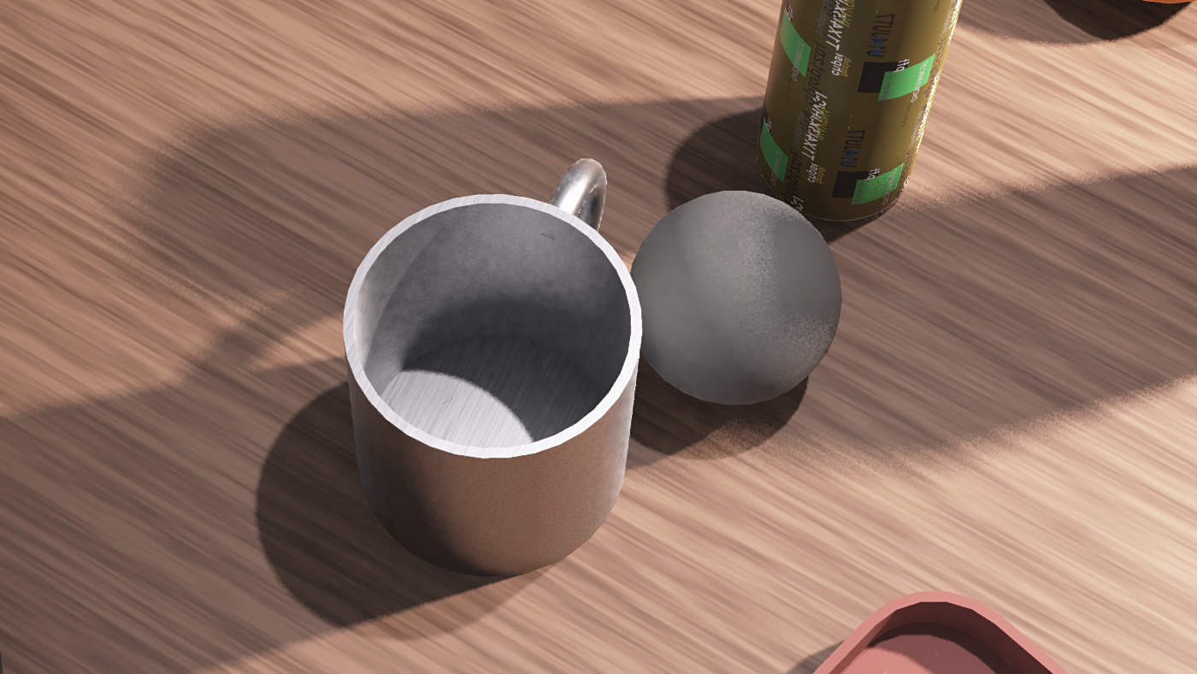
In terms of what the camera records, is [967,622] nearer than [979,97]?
Yes

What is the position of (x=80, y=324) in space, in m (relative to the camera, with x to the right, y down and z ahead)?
(-0.166, -0.004, 0.782)

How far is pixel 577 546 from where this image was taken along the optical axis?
2.466ft

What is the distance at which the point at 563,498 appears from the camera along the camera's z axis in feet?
2.327

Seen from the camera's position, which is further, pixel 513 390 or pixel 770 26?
pixel 770 26

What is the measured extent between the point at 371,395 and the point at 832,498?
16.5 centimetres

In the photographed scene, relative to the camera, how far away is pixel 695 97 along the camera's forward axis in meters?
0.832

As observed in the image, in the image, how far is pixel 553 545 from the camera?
73.7 centimetres

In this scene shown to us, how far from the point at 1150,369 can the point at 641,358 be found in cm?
16.5

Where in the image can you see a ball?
[736, 298]

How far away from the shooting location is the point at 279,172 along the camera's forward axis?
2.662ft

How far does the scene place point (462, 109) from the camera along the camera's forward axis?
2.710 ft

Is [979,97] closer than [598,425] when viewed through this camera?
No

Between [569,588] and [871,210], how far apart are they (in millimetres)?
165

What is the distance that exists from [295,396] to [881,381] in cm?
18.7

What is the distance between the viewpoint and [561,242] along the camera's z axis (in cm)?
71.8

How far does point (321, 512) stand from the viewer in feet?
2.478

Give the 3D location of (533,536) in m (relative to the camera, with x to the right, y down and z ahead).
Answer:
(-0.019, 0.059, 0.725)
